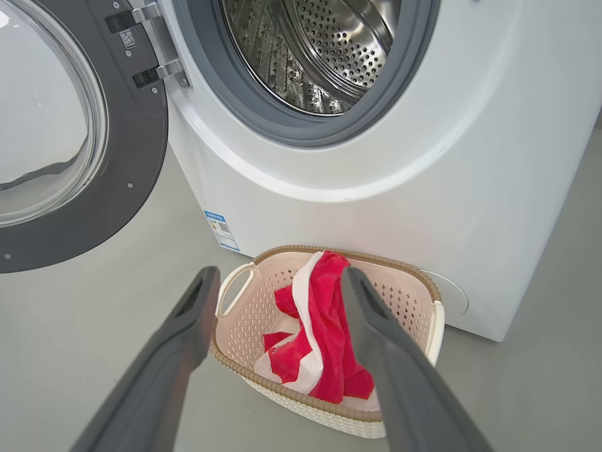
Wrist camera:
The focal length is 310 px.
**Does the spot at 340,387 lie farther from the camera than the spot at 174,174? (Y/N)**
N.

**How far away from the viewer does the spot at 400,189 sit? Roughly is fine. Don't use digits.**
Thirty-nine centimetres.

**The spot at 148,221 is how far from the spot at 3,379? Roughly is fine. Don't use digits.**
Fifty-seven centimetres.

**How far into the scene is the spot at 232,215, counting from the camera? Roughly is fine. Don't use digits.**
Sixty-four centimetres.

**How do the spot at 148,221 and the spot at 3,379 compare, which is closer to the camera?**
The spot at 3,379.

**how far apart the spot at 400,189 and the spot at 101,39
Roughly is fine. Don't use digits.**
Forty-four centimetres.

